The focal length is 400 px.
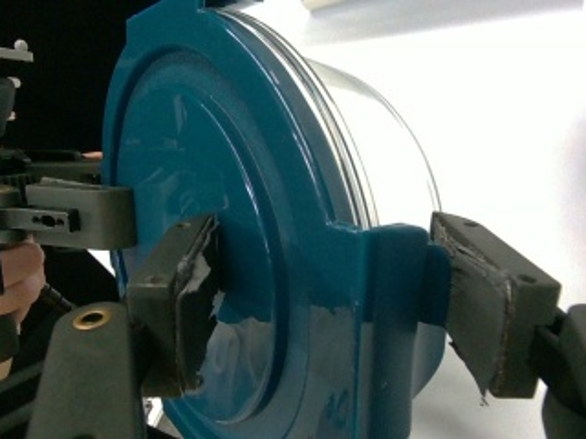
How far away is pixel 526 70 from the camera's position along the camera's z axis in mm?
199

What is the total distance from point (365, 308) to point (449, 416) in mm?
117

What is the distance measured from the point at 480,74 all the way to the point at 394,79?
55 mm

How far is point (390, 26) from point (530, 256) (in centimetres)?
19.5

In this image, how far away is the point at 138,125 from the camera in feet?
0.458

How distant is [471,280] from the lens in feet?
0.253

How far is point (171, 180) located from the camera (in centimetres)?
12.0

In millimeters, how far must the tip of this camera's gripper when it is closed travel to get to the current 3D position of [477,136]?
132

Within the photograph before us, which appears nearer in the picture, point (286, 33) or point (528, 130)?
point (528, 130)

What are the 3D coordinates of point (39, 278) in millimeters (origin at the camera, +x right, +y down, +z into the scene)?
(-147, 35, 228)

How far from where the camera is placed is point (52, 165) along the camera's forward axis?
0.206 metres

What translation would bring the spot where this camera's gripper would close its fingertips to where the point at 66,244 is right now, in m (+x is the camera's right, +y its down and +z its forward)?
(-0.096, 0.003, 0.041)

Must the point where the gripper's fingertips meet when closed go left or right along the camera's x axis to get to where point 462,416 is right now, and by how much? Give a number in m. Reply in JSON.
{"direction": "right", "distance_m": 0.057}

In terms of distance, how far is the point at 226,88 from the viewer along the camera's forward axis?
0.088 meters

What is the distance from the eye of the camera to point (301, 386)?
3.24 inches

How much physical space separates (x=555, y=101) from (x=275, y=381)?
181mm

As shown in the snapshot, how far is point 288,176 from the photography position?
7.4 centimetres

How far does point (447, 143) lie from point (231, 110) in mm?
156

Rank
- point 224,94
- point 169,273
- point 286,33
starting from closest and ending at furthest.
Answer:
1. point 169,273
2. point 224,94
3. point 286,33

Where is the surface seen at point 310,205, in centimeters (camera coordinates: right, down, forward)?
(0.3, -0.2, 7.1)

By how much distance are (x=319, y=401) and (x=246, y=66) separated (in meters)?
0.069

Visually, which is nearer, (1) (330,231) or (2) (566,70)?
(1) (330,231)

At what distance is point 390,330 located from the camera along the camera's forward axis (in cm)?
7.0

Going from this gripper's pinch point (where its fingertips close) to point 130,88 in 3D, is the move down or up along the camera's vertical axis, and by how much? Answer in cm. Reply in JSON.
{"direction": "up", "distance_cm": 5.3}

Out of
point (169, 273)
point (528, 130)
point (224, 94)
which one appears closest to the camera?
point (169, 273)

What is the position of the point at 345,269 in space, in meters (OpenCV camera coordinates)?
(0.009, 0.009, 0.068)
